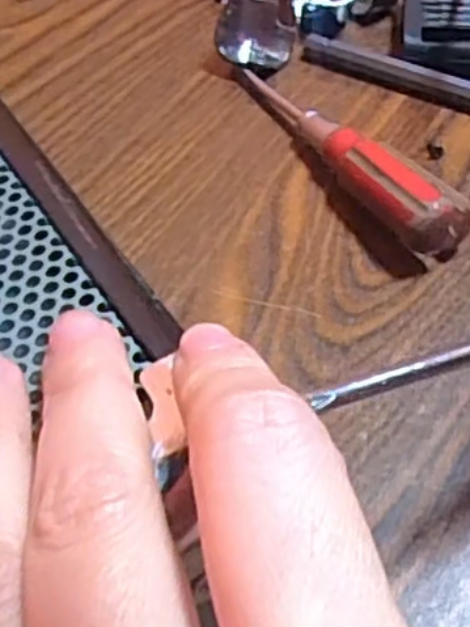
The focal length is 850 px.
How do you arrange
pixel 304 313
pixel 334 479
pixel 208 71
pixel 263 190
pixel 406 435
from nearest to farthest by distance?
pixel 334 479 → pixel 406 435 → pixel 304 313 → pixel 263 190 → pixel 208 71

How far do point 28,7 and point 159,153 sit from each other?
13.8 cm

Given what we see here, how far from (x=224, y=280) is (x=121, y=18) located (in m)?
0.18

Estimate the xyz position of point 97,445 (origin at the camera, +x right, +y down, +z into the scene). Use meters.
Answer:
(-0.018, 0.017, 0.114)

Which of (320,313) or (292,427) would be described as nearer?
(292,427)

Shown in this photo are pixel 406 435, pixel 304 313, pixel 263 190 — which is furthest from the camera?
pixel 263 190

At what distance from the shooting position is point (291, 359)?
269 millimetres

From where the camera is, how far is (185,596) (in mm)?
101

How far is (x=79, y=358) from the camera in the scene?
0.13 metres

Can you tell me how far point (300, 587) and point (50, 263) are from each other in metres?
0.09

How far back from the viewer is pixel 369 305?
0.924ft

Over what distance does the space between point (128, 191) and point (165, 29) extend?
116 mm

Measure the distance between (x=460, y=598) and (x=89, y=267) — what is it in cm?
12.8

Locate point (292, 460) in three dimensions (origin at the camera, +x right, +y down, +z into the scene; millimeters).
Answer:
(7, 17, 99)

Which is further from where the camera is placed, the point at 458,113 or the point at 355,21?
the point at 355,21

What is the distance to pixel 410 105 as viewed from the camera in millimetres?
356

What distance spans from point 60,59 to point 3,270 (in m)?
0.25

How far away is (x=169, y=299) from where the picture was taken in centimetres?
29.1

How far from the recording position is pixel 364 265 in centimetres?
29.5

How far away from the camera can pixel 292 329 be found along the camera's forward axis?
27.6cm

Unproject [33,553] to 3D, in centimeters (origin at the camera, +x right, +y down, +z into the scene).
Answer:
(-2.4, 2.8, 10.5)

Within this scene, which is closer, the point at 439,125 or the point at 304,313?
the point at 304,313

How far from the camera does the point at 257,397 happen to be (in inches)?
4.09
